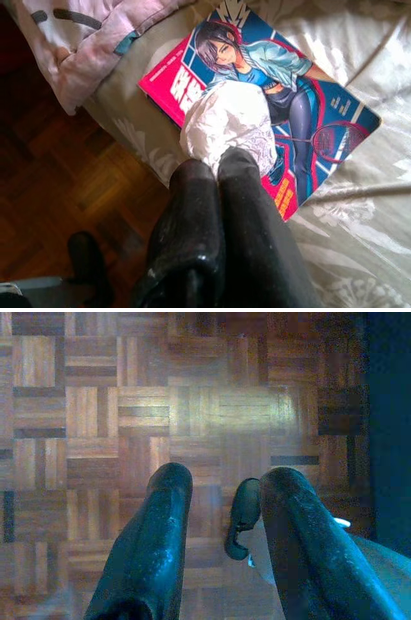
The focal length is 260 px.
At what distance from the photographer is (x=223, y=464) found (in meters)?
0.633

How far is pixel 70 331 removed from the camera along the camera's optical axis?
0.624m

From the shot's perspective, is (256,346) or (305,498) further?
(256,346)

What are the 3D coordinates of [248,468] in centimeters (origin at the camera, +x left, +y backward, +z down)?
(-9.9, -63.5, 0.5)

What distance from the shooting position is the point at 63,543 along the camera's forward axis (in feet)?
2.049

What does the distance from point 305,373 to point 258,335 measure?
14.9 centimetres

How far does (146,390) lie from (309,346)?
16.25 inches

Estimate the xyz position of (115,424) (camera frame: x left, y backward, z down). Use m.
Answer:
(0.220, -0.627, -0.100)

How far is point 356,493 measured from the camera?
645 mm

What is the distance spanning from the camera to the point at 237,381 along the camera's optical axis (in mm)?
634

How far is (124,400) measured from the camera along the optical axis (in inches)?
24.70

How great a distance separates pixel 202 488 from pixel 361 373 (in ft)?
1.583

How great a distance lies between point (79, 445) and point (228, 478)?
0.366 metres

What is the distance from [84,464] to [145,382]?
0.807ft

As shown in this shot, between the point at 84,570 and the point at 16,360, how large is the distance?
0.528 m

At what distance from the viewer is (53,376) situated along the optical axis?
622 millimetres

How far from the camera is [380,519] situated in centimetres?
61.5

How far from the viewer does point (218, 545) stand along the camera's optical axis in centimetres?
63.4

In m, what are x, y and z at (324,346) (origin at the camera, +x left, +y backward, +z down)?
(-0.289, -0.640, -0.294)

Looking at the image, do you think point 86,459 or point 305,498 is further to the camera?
point 86,459
